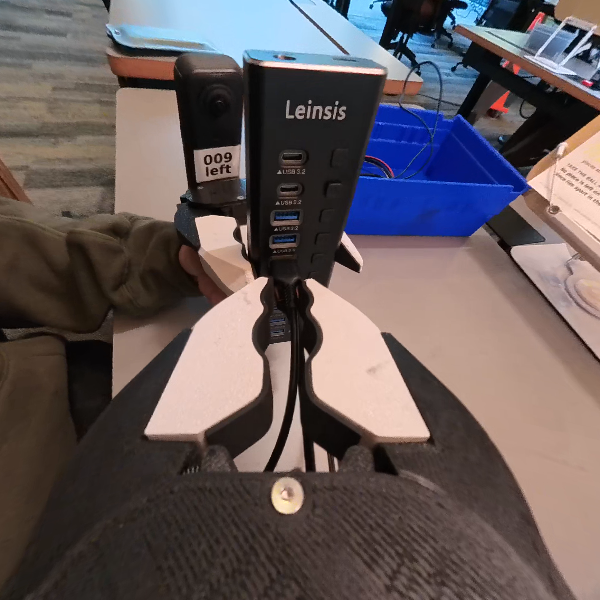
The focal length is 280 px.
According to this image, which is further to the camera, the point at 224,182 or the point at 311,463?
the point at 224,182

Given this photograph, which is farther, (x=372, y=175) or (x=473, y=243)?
(x=372, y=175)

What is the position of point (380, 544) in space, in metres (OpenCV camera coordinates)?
(0.013, 0.039, 0.045)

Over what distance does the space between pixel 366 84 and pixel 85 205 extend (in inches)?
63.90

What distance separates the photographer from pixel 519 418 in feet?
1.020

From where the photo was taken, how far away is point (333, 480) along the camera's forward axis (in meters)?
0.052

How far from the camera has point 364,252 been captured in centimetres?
41.4

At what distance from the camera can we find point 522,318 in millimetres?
400

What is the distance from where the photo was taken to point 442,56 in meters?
3.999

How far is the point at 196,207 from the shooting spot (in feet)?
0.666

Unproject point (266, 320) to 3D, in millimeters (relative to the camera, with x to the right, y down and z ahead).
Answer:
(-13, 8, 106)

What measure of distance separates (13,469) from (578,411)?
1.764 ft

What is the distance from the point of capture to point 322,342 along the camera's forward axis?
91 mm

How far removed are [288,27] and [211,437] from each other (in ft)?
3.810

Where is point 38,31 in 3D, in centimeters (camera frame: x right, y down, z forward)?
(-216.9, -222.1, 220.4)

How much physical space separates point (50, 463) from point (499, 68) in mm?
2438

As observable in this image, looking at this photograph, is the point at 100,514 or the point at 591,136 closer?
the point at 100,514

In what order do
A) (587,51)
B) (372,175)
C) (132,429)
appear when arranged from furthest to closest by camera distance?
(587,51) > (372,175) > (132,429)

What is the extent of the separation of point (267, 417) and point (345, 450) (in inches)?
0.86

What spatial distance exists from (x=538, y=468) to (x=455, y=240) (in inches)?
12.79

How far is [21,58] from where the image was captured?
1.920 meters

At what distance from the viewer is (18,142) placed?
1.430 m

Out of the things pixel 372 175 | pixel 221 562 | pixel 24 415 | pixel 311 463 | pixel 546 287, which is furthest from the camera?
pixel 372 175
